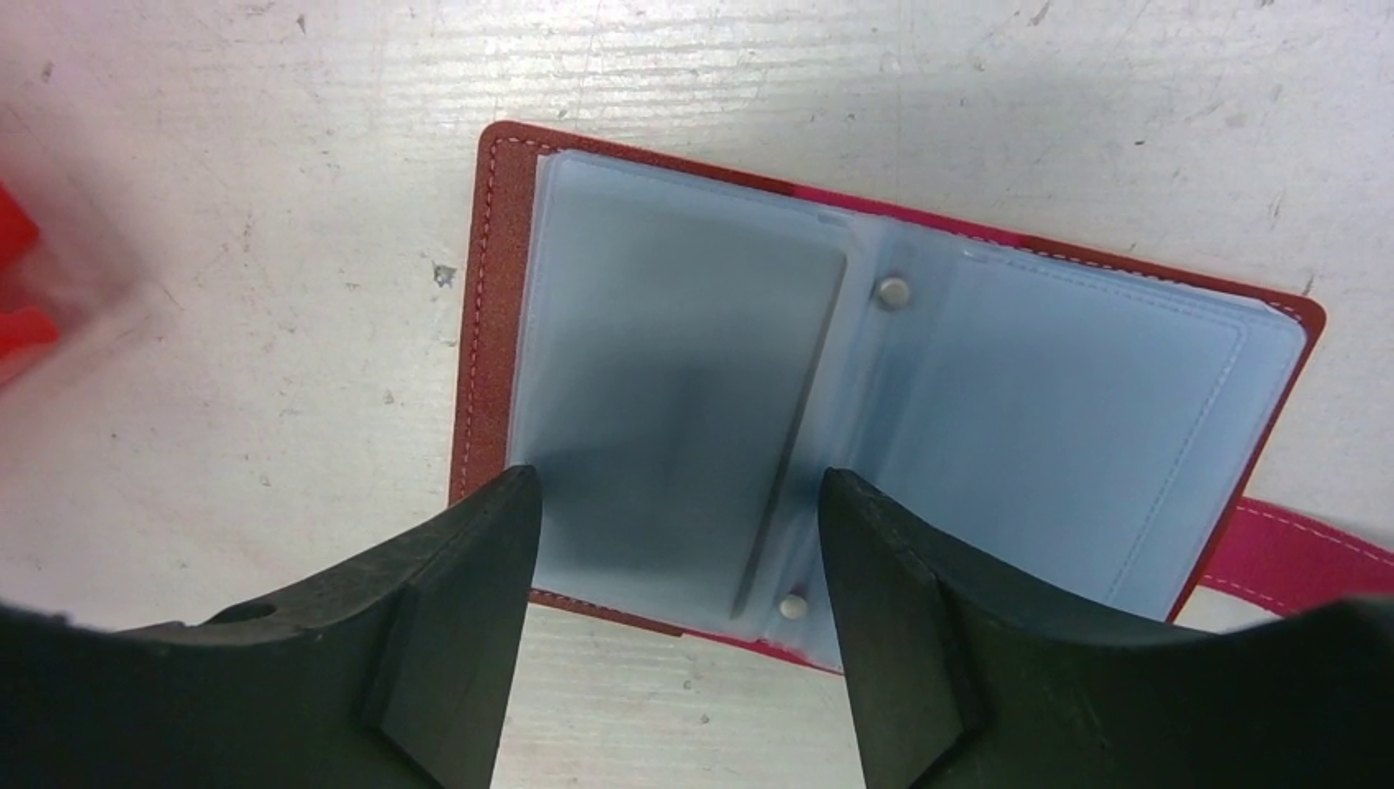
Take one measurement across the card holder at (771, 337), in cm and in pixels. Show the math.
Real size ≈ 14.7 cm
Edges: (517, 366), (1215, 522)
Apparent size = sqrt((1215 - 517)^2 + (522 - 366)^2) = 715 px
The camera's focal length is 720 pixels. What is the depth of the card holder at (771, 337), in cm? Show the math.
Depth = focal length * real size / apparent size = 720 * 14.7 / 715 = 14.8 cm
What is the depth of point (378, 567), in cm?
8.9
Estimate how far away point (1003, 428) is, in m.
0.141
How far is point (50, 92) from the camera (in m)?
0.140
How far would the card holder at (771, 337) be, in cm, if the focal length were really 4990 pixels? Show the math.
Depth = focal length * real size / apparent size = 4990 * 14.7 / 715 = 102.6 cm
